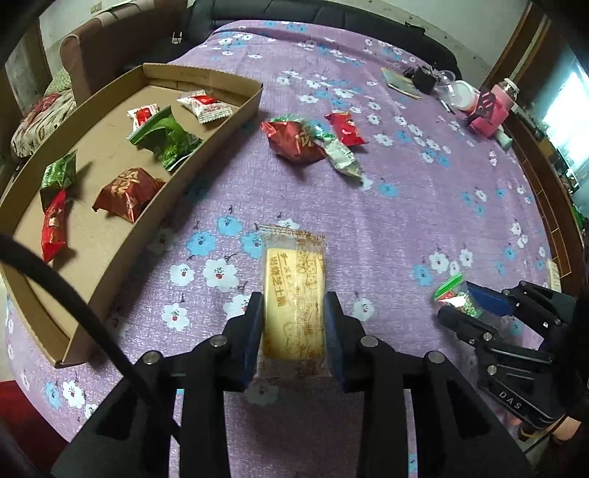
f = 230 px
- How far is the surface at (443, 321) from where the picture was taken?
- Around 141mm
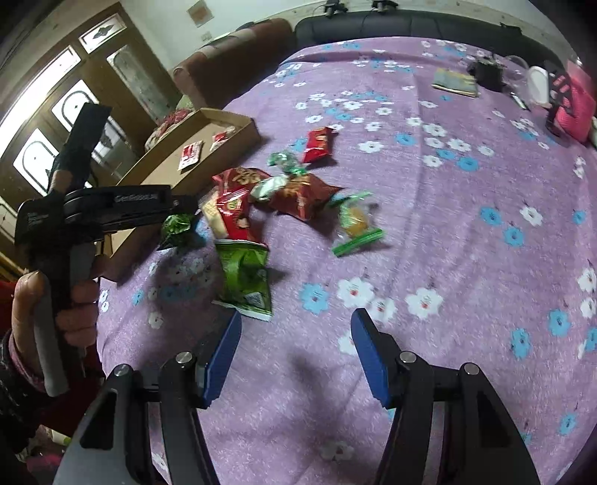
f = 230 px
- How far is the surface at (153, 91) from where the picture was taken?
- Around 2058mm
